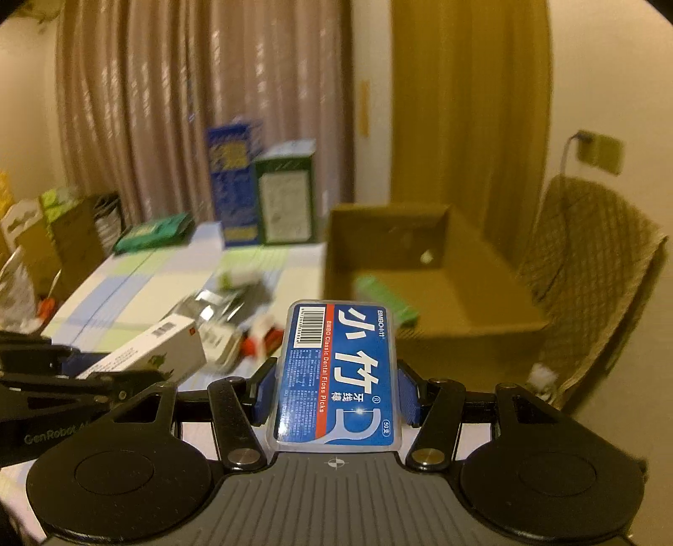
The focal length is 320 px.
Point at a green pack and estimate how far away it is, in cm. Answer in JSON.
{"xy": [171, 230], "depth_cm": 69.9}
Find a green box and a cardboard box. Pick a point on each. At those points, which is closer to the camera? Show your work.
Green box: at (284, 171), depth: about 59.5 cm
Cardboard box: at (478, 334), depth: about 23.8 cm
Compare the depths: 23.8 < 59.5
Answer: cardboard box
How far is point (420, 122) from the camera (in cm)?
70.3
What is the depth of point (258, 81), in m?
1.280
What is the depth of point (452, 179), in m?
0.788
